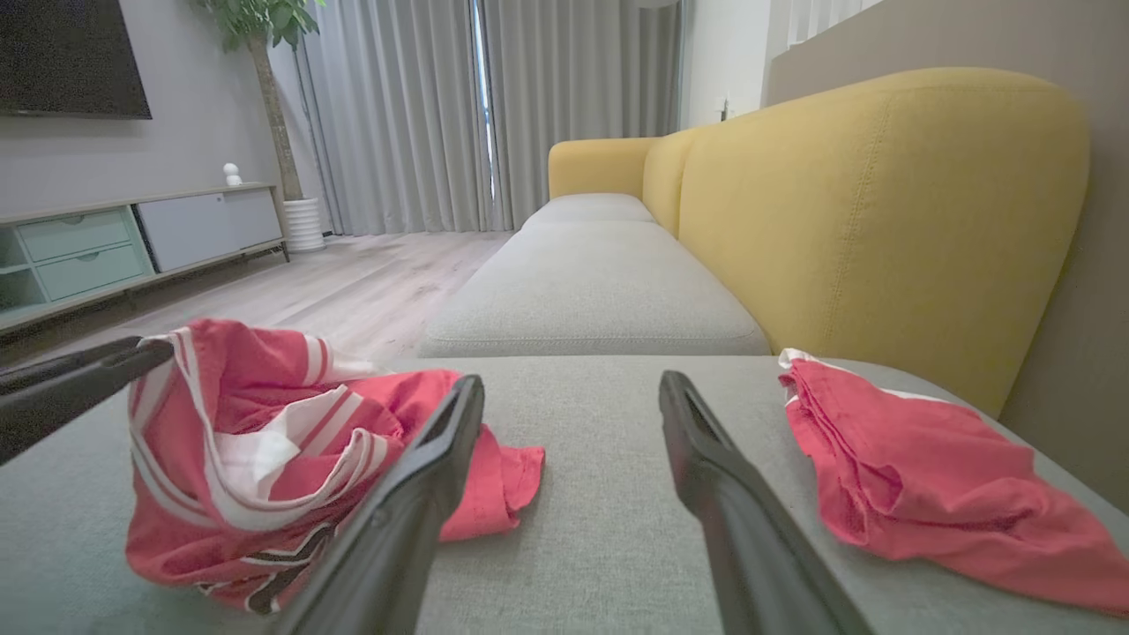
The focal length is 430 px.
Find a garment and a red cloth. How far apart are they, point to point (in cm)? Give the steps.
Garment: at (272, 429), depth ≈ 21.9 cm
Red cloth: at (935, 495), depth ≈ 21.4 cm
Offset in the image plane ≈ 33.9 cm
Depth offset = 21.9 - 21.4 = 0.5 cm
Straight-line distance = √(offset in the image plane² + depth offset²) = √(33.9² + 0.5²) = 33.9 cm
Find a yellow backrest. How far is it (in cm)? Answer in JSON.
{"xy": [884, 195], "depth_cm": 50.8}
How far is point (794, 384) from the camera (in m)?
0.319
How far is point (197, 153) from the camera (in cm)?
252.2
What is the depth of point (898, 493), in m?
0.225
